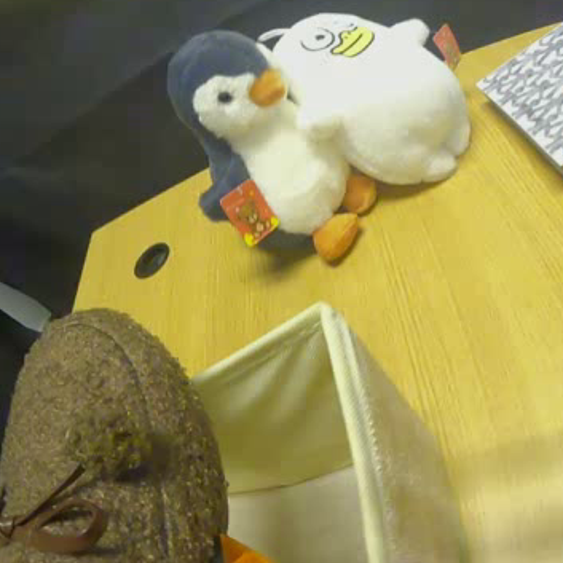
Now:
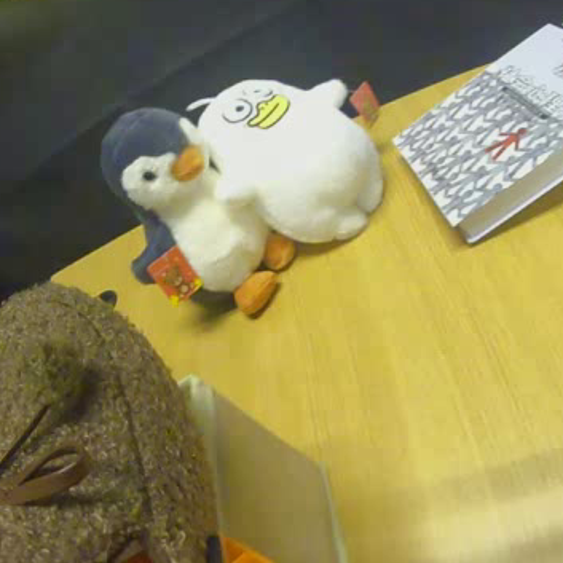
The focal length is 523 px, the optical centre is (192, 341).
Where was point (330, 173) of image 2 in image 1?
[422, 107]
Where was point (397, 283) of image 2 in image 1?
[499, 226]
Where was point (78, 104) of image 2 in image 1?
[129, 50]
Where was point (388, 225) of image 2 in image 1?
[480, 169]
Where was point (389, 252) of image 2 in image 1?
[486, 196]
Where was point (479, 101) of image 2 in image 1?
out of view
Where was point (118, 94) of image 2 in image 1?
[176, 37]
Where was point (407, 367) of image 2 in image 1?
[522, 316]
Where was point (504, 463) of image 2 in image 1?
out of view
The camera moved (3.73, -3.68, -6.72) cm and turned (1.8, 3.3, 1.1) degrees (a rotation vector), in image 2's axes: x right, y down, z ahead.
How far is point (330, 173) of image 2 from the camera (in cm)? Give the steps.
Match in image 1: (422, 107)
Lens distortion: too large to triangulate
Depth ~ 43.3 cm
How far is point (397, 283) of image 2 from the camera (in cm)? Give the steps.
Match in image 1: (499, 226)
Lens distortion: too large to triangulate
Depth ~ 42.9 cm
